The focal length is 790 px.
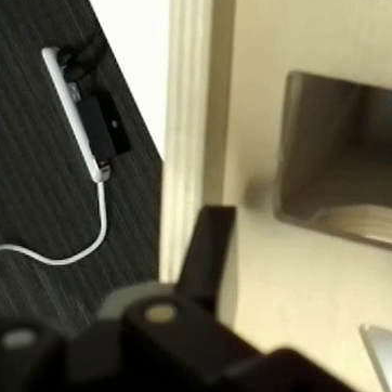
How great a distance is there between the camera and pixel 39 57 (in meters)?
1.338

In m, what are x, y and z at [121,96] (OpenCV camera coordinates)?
(-0.116, -0.159, 1.287)

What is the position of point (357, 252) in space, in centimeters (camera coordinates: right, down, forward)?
(3.6, 1.3, 17.5)

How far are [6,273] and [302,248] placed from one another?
4.583 ft

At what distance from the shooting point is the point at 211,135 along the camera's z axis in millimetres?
177

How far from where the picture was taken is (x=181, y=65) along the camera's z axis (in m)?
0.174

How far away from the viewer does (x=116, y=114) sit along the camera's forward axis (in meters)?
1.303

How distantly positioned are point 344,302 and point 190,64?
0.064m

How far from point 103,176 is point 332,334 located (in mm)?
1155

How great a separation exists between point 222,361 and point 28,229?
4.590ft

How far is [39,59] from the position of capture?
1.339m

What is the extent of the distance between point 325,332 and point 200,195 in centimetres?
4.4

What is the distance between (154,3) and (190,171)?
16.7cm

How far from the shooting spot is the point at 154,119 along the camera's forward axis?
344mm

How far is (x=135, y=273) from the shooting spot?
1.391 metres

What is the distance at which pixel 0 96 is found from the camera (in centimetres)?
140.1

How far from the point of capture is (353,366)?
185 millimetres

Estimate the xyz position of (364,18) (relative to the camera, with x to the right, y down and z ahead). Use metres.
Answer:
(0.034, -0.036, 0.158)
